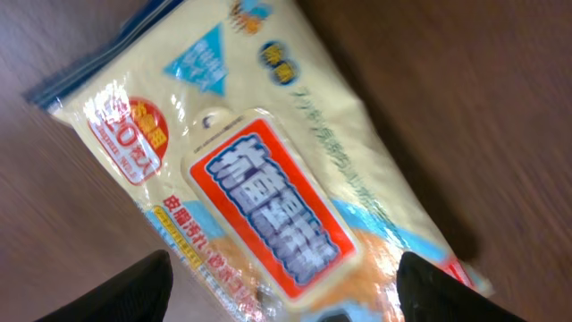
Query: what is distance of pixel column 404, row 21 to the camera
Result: ~0.147 metres
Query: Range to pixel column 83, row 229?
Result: ~0.177 metres
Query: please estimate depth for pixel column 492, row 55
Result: ~0.148 metres
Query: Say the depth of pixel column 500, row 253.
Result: ~0.170 metres
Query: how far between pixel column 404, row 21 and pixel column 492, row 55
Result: ~0.049 metres
